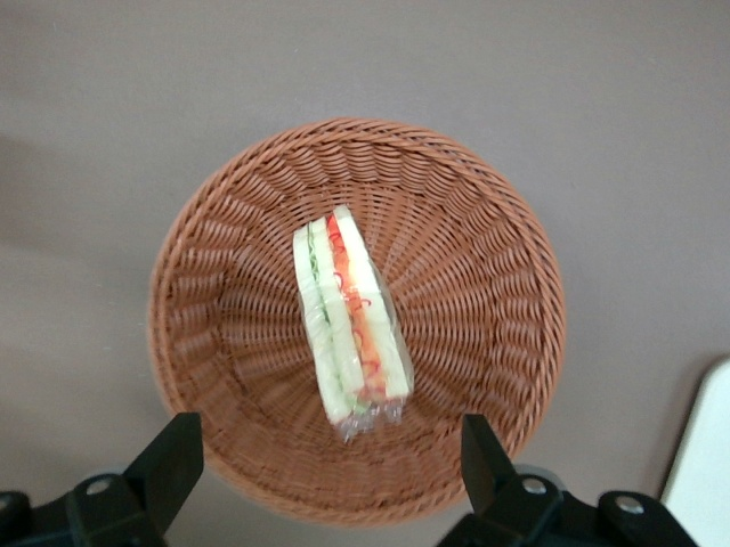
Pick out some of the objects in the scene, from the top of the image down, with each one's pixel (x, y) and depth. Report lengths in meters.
- brown wicker basket: [471, 274], 0.345 m
- wrapped sandwich: [364, 367], 0.254 m
- white plastic object: [697, 488], 0.378 m

